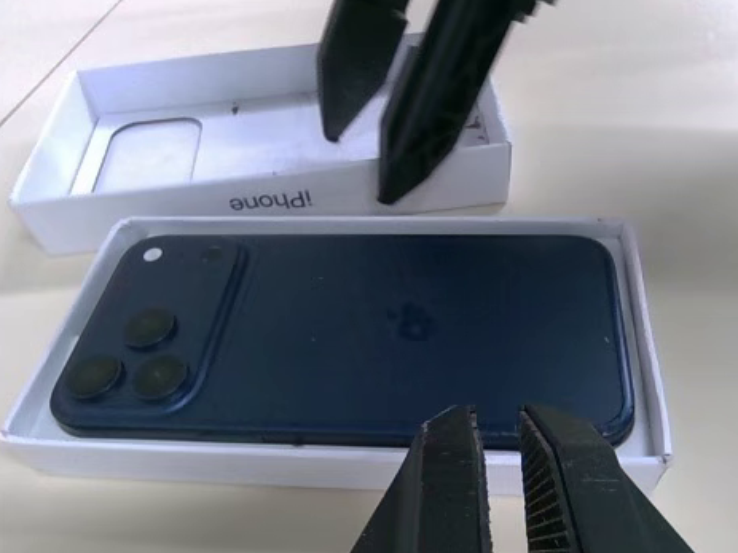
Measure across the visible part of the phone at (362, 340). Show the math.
Actual size ≈ 15.9 cm
Endpoints: (81, 337), (626, 343)
Size in the image = √((626 − 81)² + (343 − 337)²) = 545 px
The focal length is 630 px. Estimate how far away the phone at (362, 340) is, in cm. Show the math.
Depth = focal length × actual size ÷ size in the image = 630 × 15.9 ÷ 545 = 18.4 cm
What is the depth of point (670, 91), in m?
0.295
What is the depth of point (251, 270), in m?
0.200
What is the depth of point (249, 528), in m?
0.166
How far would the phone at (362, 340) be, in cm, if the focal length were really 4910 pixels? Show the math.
Depth = focal length × actual size ÷ size in the image = 4910 × 15.9 ÷ 545 = 143.2 cm
